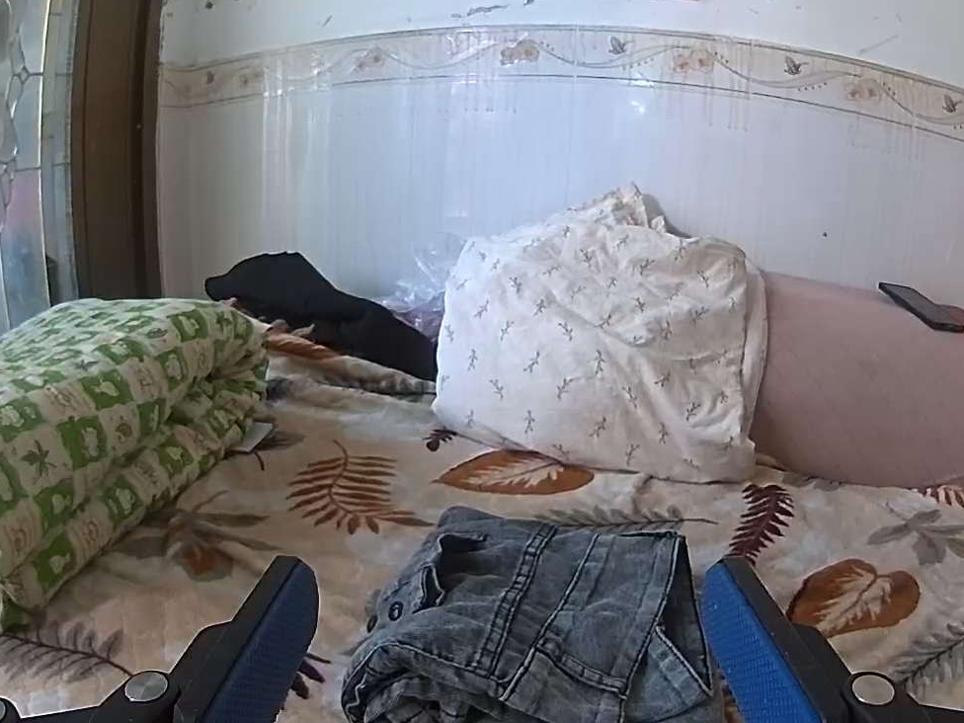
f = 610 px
Question: Is a right pan the correct fix for the green-patterned cloth located at (22, 462) being off-centre?
[a] yes [b] no
Answer: [b] no

Question: Is it true that the part of the green-patterned cloth located at (22, 462) is anywhere but the left half of the image?
[a] no [b] yes
Answer: [a] no

